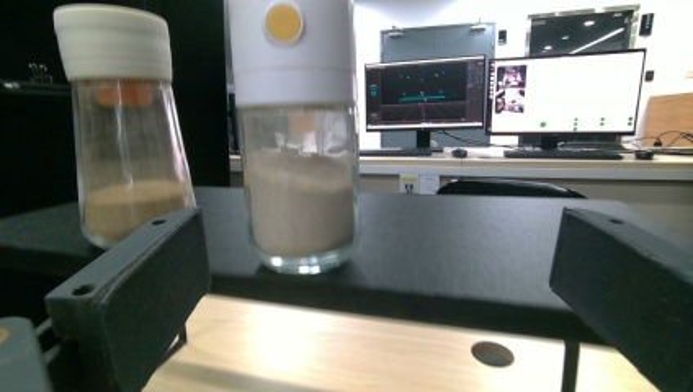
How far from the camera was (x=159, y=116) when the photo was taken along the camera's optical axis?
21.6cm

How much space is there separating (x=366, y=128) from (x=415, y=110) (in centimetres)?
27.5

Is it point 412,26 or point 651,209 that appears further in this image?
point 412,26

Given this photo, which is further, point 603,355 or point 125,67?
point 603,355

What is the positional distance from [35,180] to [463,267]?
1399mm

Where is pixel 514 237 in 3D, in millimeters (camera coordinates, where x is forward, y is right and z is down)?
(218, 103, 26)

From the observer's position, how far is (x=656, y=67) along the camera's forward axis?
9.550ft

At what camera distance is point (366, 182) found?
1.63 m

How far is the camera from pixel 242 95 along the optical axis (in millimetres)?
169

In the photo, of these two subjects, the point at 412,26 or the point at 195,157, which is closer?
the point at 195,157

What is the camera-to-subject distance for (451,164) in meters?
1.49

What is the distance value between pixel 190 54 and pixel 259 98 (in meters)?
1.41

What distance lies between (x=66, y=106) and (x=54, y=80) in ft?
0.38

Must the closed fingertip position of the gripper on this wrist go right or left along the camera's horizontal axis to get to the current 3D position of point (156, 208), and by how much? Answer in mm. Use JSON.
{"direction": "left", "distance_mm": 123}

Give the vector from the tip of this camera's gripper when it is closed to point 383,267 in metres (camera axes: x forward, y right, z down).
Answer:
(0.068, 0.010, 0.029)

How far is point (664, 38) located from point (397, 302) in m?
3.95

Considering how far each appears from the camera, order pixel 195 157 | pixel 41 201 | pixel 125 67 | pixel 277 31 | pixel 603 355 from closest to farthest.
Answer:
pixel 277 31 < pixel 125 67 < pixel 603 355 < pixel 41 201 < pixel 195 157

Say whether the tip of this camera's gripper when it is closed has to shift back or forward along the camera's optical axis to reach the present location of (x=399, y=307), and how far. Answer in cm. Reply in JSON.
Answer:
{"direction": "forward", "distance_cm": 4.3}

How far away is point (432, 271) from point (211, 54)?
4.963 ft

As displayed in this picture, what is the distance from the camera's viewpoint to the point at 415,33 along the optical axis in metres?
3.35

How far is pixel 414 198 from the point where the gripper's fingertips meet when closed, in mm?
213

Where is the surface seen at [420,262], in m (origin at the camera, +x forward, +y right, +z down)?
(0.185, 0.039, 0.035)

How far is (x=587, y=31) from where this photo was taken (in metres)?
3.00

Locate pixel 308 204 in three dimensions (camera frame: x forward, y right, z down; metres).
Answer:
(0.169, -0.018, 0.004)

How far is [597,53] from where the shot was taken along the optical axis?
1.47 metres

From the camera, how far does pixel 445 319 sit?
0.497 ft

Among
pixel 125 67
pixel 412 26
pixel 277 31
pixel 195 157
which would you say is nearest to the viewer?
pixel 277 31
